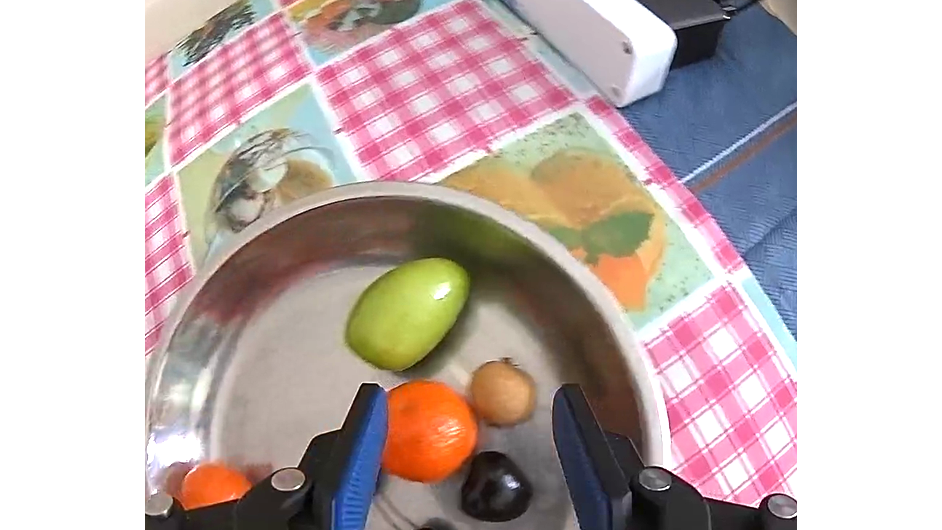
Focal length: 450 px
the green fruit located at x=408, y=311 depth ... 17.0 centimeters
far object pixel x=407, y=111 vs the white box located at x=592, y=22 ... pixel x=407, y=111
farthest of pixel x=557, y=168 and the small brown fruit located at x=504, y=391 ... pixel x=557, y=168
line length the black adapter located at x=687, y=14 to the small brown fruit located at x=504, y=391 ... 22.7 centimeters
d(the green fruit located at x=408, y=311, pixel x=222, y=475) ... 11.4 centimeters
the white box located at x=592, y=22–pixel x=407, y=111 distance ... 11.6 centimeters
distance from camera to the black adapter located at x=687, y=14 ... 20.6 centimeters
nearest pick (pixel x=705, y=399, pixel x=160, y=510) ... pixel x=160, y=510
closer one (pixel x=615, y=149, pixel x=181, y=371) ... pixel x=181, y=371
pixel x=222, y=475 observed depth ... 15.9 centimeters
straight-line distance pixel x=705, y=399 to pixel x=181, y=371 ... 24.5 centimeters
